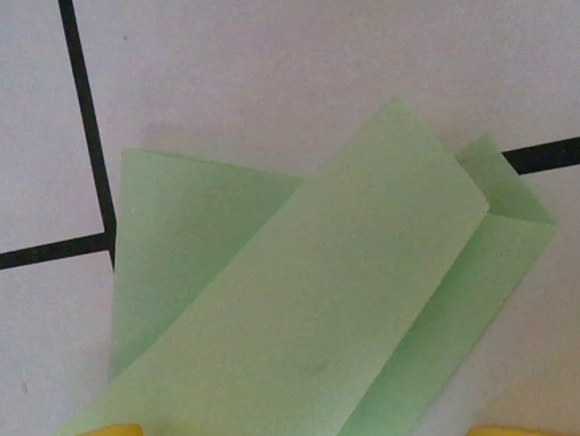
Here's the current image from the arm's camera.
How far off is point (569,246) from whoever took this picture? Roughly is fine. ~79 mm
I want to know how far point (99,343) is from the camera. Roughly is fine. ~120 mm
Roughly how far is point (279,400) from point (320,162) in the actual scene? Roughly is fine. ~43 mm
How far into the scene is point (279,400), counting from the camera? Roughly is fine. ~91 mm
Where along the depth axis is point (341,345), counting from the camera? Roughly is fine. ~90 mm
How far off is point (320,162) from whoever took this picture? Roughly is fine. ~94 mm
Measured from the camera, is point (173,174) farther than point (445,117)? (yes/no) yes
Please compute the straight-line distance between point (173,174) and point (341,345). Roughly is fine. ~48 mm
